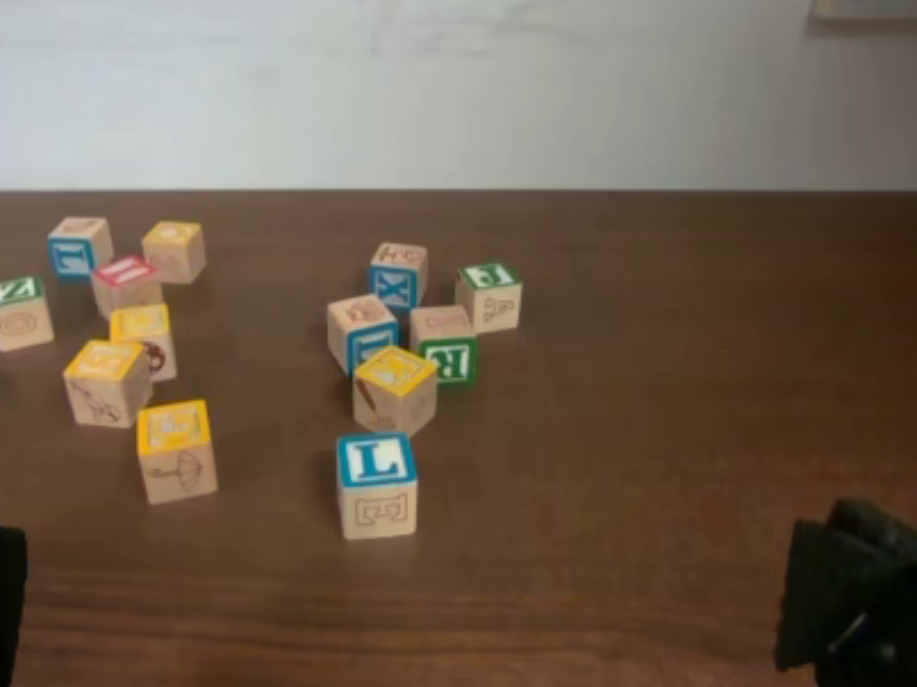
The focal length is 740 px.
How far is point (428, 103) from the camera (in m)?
0.602
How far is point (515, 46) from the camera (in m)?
0.578
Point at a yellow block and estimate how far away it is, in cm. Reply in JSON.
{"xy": [171, 424], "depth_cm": 32.8}
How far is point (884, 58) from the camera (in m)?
0.576
